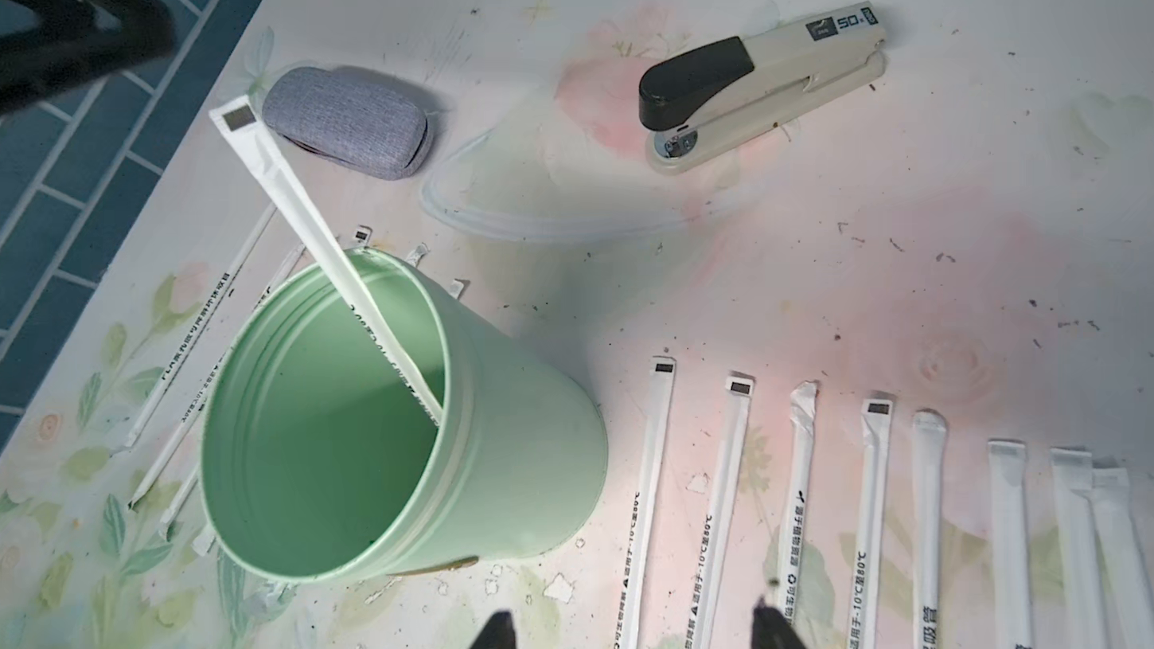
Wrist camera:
Q1. Suppose a robot labels objects in order along a horizontal pass, and the mint-green storage cup gets a later label than the stapler. Did it start at the right or left?
A1. right

Q2. Suppose someone rolled the stapler directly at the mint-green storage cup. Would it head toward the left or right of the photo?
A2. left

